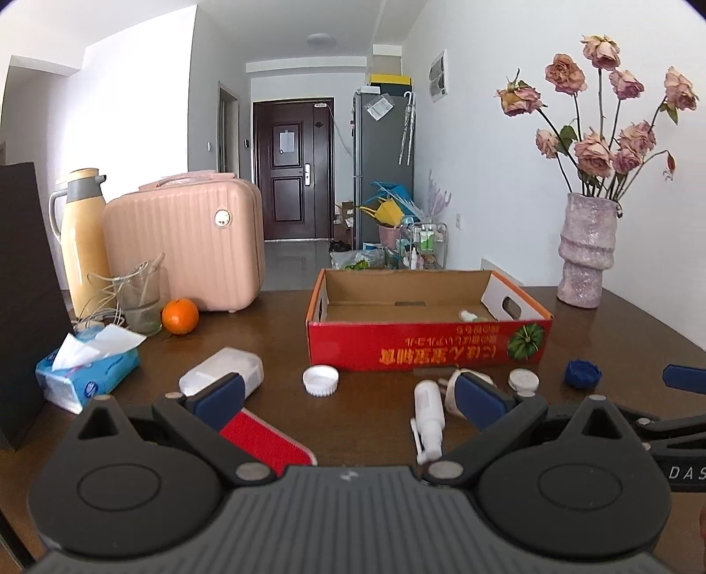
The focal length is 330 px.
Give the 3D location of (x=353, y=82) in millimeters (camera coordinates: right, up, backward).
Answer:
(39, 3006, -4012)

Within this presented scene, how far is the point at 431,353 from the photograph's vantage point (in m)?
0.40

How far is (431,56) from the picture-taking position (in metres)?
2.04

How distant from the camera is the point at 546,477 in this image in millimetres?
50

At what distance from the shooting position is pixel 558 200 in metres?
0.94

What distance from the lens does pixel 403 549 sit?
3.9 cm

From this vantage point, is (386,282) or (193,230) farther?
(386,282)

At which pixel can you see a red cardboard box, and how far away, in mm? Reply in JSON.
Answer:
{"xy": [424, 349], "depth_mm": 395}

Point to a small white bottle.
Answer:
[470,315]

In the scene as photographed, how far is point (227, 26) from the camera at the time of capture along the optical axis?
7.854ft

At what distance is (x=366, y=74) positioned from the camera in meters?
3.83

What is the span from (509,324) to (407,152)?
2.87 meters

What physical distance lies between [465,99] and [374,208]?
1.43 metres

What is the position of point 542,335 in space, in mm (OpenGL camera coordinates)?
(259, -56, -390)

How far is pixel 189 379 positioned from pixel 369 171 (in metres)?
2.94

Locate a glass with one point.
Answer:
[137,300]

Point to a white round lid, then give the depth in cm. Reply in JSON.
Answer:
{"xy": [523, 381], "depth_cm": 35.9}

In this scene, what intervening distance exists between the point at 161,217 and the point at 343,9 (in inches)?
124.91

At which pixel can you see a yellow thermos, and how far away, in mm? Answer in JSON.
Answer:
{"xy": [82, 239], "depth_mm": 487}

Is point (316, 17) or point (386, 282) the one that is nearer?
point (386, 282)

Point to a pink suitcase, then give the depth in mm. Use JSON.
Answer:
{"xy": [185, 243], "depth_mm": 507}

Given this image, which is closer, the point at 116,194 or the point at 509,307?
the point at 509,307

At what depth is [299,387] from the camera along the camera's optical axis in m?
0.38
